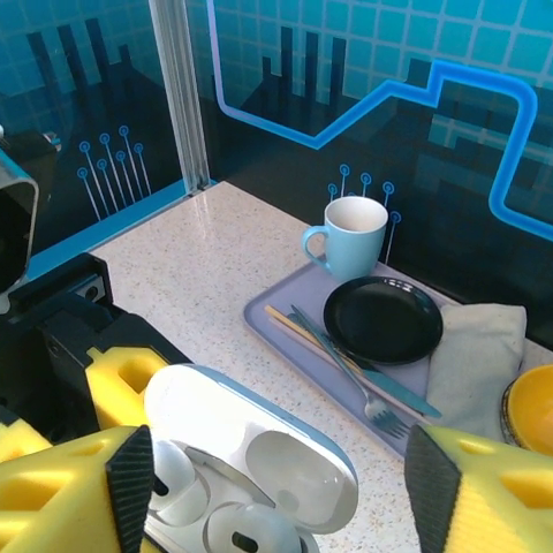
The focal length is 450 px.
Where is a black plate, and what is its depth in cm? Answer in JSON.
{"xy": [381, 319], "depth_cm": 58.7}
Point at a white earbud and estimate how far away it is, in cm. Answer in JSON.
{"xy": [180, 500], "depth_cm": 10.5}
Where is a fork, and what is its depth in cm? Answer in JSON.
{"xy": [381, 417], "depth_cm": 48.9}
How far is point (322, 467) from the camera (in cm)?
10.6
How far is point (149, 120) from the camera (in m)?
0.79
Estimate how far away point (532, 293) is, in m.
0.55
